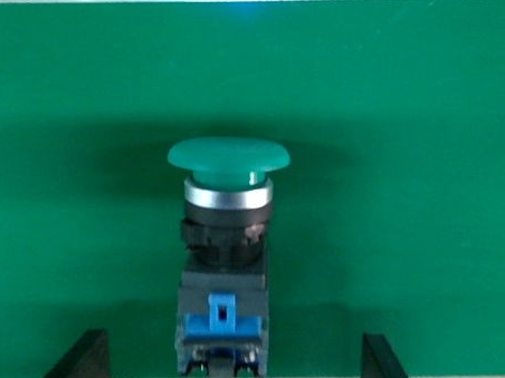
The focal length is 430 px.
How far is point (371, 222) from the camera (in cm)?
16.2
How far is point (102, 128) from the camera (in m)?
0.151
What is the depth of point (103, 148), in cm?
15.3
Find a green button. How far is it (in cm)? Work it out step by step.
Pixel: (226, 163)
Edge pixels: (171, 163), (288, 163)
Size in the image = 288 - 171 = 117 px
Actual size ≈ 3.6 cm
Depth = focal length × actual size / size in the image = 430 × 3.6 / 117 = 13.2 cm
